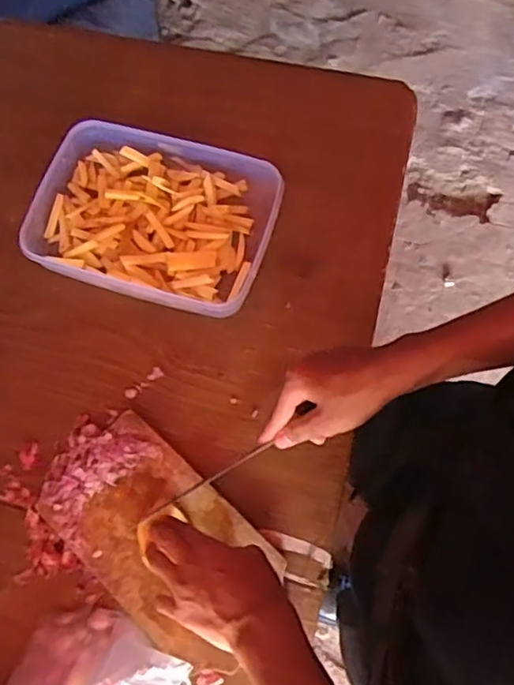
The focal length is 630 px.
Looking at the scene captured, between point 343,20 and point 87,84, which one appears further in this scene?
point 343,20

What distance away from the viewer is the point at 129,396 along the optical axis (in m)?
0.680

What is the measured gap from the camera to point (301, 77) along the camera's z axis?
2.675 ft

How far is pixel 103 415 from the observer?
0.669 meters

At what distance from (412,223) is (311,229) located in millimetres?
937

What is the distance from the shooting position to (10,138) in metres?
0.810

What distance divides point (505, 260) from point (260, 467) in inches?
45.20

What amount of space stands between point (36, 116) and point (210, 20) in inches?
52.31

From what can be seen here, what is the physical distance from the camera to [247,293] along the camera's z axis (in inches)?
27.31

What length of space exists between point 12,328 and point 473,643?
0.594m

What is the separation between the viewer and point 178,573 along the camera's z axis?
53.4 centimetres

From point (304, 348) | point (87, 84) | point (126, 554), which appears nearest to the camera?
point (126, 554)

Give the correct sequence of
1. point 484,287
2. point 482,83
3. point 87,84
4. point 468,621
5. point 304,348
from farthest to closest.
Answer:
point 482,83, point 484,287, point 87,84, point 304,348, point 468,621

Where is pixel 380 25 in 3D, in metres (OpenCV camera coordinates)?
(0.368, -0.948, 1.853)

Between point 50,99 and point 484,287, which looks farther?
point 484,287

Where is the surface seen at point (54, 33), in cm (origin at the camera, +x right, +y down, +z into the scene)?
(-28.0, -42.7, 84.7)

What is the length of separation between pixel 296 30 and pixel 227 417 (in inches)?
63.26

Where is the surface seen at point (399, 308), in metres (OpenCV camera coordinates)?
(0.348, -0.082, 1.529)

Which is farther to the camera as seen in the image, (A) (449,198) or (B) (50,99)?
(A) (449,198)

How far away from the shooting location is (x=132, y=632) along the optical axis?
22.93 inches

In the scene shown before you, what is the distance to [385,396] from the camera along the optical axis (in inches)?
19.08

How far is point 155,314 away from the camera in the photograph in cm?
70.0

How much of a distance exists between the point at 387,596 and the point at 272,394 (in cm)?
31.1
